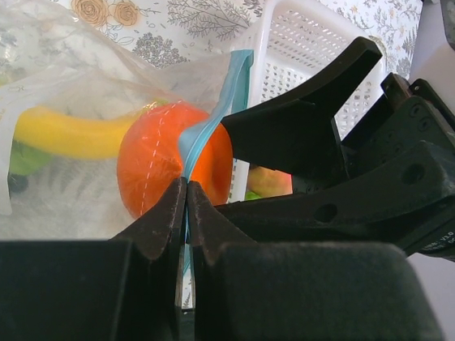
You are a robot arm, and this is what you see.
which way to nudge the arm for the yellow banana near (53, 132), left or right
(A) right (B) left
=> (B)
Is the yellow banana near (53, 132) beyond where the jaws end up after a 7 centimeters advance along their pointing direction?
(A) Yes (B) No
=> (A)
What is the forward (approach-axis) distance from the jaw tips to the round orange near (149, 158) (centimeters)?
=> 1.9 centimeters
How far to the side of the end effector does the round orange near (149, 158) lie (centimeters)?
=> 1.9 centimeters left
